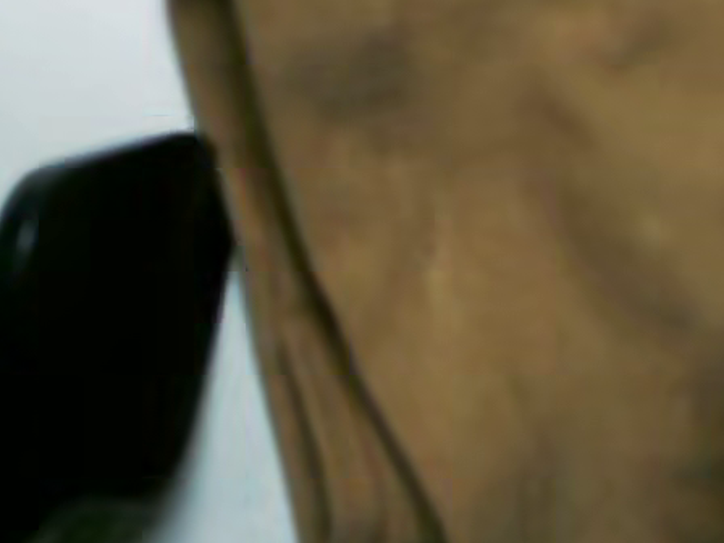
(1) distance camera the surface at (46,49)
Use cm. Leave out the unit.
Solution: 11.4
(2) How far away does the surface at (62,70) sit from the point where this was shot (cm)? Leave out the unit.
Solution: 11.5
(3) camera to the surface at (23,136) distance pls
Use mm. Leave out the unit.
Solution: 115
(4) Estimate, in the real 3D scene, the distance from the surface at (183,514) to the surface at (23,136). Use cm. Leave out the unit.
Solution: 5.1
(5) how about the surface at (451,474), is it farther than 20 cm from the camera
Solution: no
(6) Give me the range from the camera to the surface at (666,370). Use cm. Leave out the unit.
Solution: 13.9
